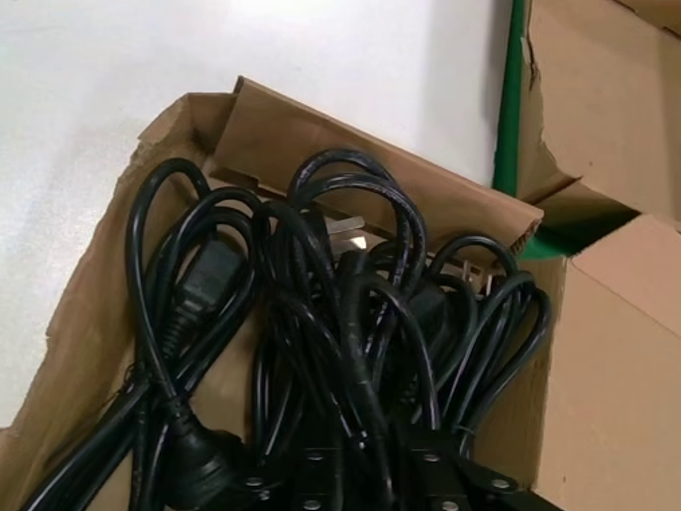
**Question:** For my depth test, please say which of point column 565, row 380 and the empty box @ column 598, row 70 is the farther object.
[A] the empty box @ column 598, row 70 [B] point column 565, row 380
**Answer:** A

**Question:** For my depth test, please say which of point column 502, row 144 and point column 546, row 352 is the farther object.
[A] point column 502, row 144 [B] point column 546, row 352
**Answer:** A

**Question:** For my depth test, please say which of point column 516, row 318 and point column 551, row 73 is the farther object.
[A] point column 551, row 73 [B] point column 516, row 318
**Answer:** A

